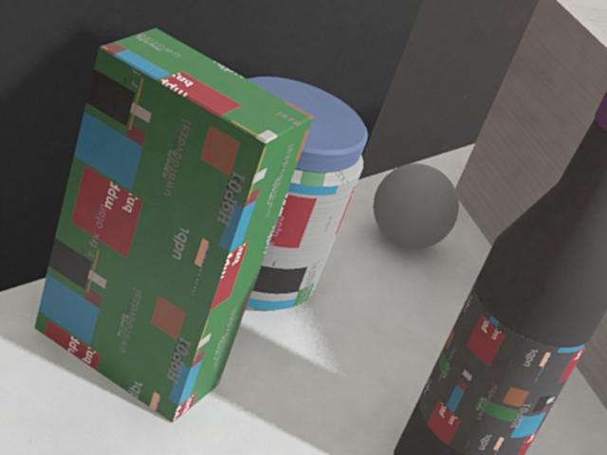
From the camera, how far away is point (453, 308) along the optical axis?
0.731m

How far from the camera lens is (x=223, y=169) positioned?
496 mm

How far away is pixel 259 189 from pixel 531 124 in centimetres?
33.2

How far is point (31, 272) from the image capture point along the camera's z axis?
3.854 feet

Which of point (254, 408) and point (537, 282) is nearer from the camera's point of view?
point (537, 282)

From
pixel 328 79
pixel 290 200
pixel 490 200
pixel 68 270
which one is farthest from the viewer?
pixel 328 79

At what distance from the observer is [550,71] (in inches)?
30.03

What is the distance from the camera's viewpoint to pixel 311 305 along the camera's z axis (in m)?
0.685

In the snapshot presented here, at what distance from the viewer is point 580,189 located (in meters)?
0.491

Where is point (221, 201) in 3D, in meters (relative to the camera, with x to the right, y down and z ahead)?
(-0.036, -0.012, 0.502)

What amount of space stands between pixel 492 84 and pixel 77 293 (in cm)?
159.3

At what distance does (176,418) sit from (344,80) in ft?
2.916

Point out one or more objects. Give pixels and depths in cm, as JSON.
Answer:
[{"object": "ball", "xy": [415, 206], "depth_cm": 73.7}]

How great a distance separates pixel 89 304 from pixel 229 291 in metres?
0.077

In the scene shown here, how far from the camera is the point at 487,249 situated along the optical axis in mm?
806

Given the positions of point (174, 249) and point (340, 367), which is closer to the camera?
point (174, 249)

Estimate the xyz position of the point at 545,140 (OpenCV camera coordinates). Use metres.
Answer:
(0.163, -0.058, 0.763)

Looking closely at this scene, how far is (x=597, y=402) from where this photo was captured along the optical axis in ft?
2.274
